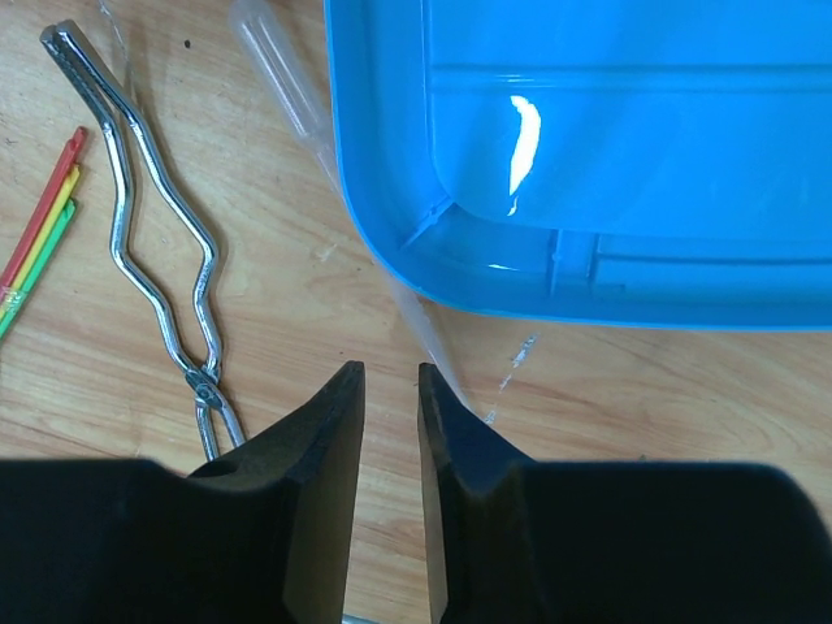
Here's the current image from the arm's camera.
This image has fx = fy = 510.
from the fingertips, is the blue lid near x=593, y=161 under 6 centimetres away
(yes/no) no
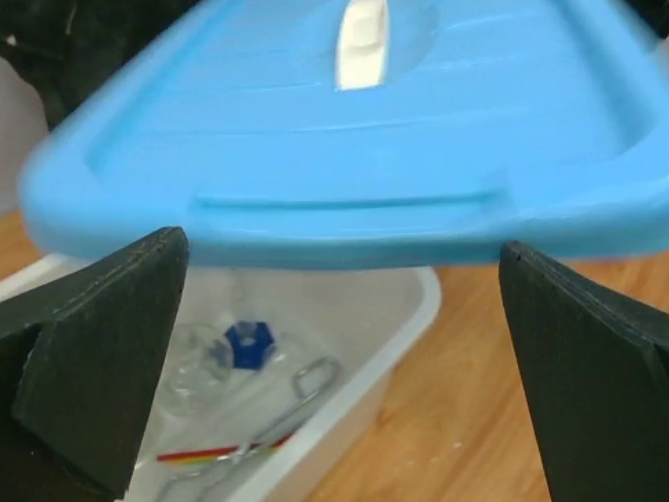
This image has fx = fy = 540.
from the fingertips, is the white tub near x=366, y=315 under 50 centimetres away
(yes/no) yes
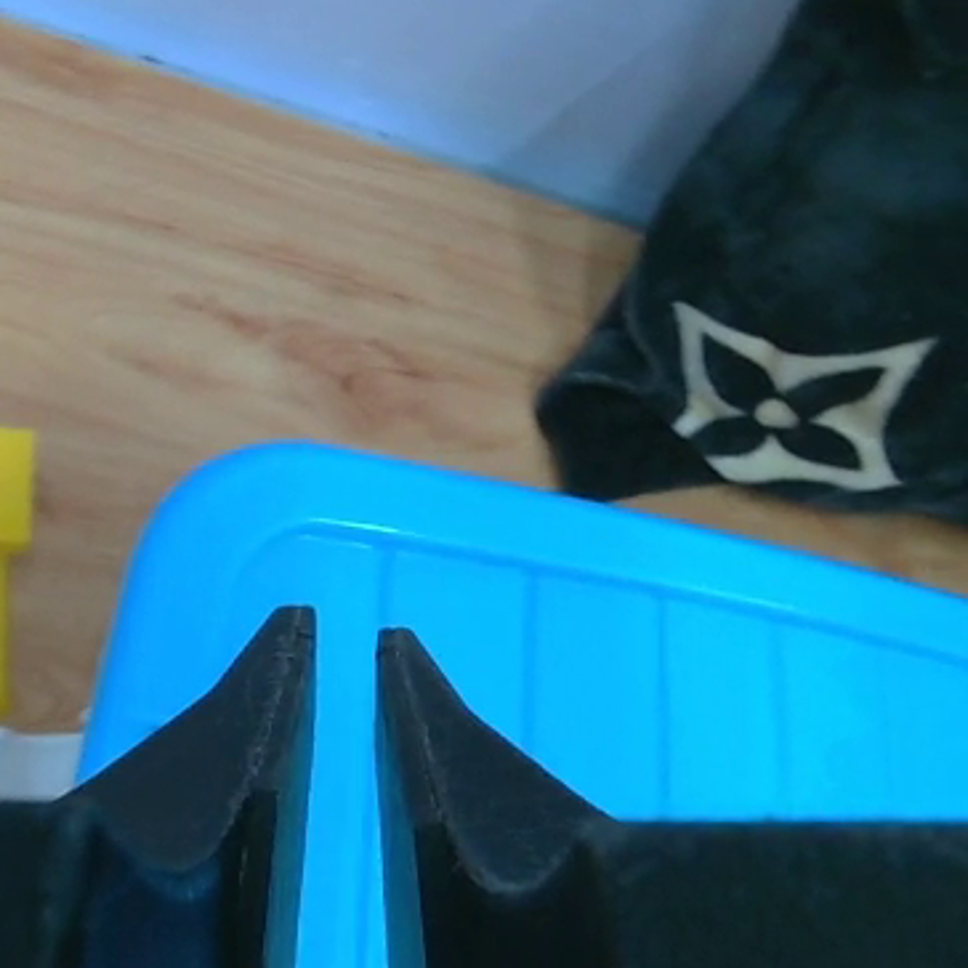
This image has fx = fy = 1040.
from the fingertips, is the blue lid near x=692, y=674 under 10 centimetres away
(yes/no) no
